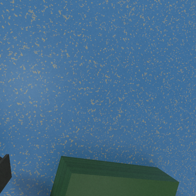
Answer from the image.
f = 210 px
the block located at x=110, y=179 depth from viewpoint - 5.4 in
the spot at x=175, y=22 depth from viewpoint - 6.8 in
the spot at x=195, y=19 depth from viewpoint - 7.1 in
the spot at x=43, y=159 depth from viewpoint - 5.7 in
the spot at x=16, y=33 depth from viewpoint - 5.0 in
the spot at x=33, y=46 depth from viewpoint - 5.2 in
